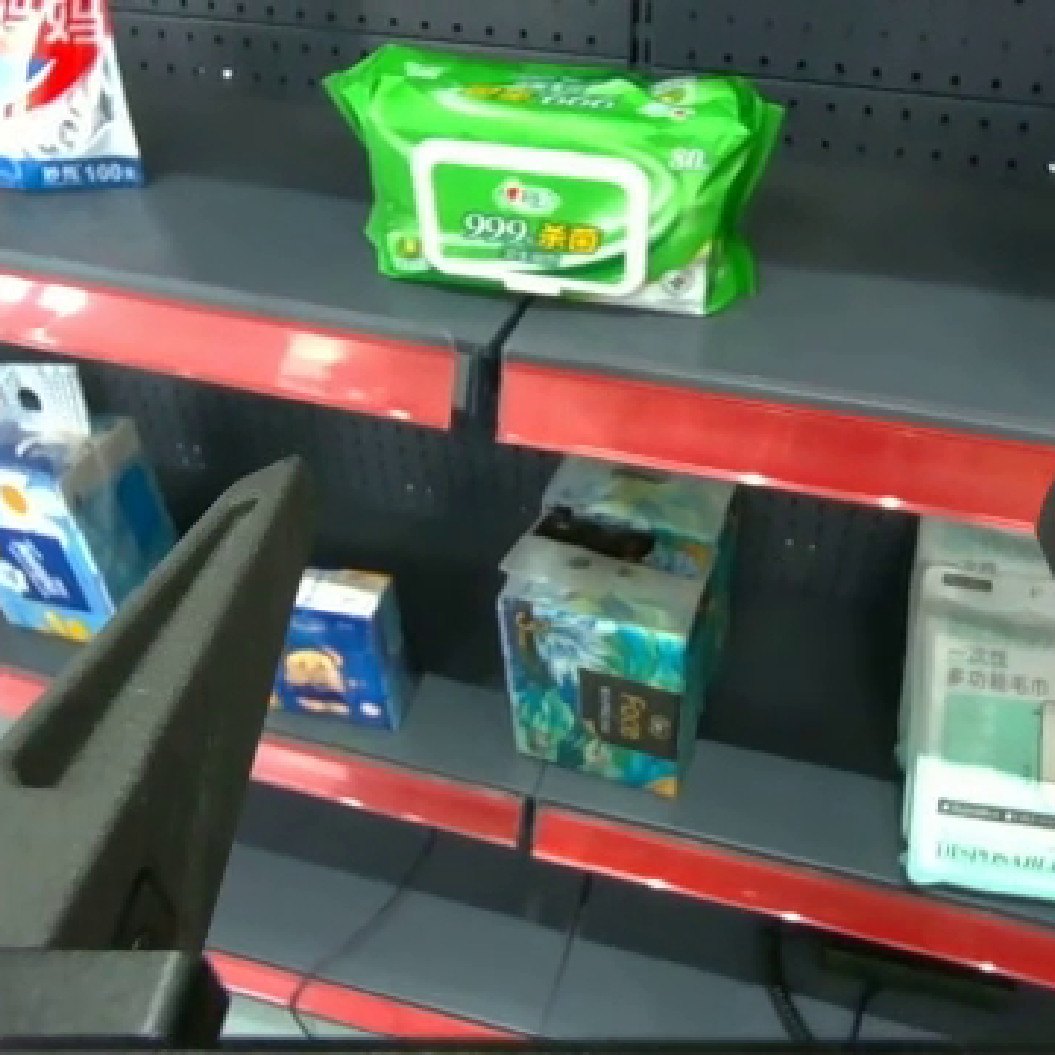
> Turn this picture upside down. Is the tissue pack near (x=48, y=496) then on the left or right of the green packet near (x=564, y=177)?
right
> Pushing the tissue pack near (x=48, y=496) away from the green packet near (x=564, y=177): left or right, camera view?
left
> If the tissue pack near (x=48, y=496) and the green packet near (x=564, y=177) were slid sideways until both sat on one line of sight from the camera, which would be hidden behind the other, the tissue pack near (x=48, y=496) or the green packet near (x=564, y=177)?
the tissue pack
> With focus locked on the green packet near (x=564, y=177), does the tissue pack near (x=48, y=496) sit in front of the focus or behind the focus?
behind the focus
